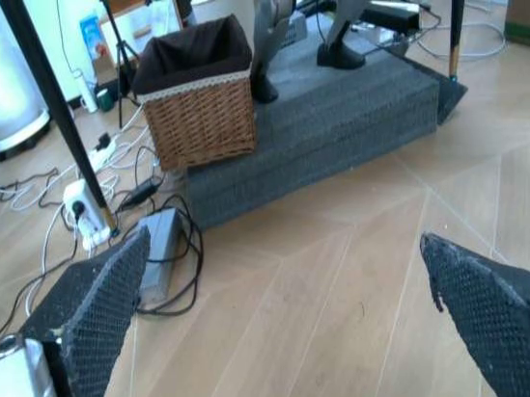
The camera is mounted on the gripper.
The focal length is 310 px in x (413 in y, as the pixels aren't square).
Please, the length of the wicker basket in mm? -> 283 mm
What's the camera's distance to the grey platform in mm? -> 918 mm
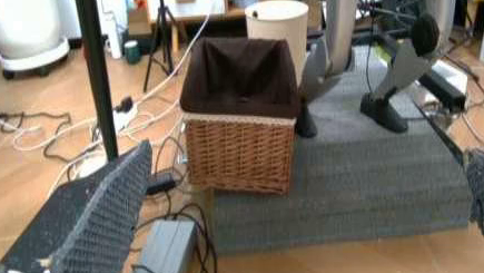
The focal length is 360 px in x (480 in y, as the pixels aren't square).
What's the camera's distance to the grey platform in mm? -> 1064 mm
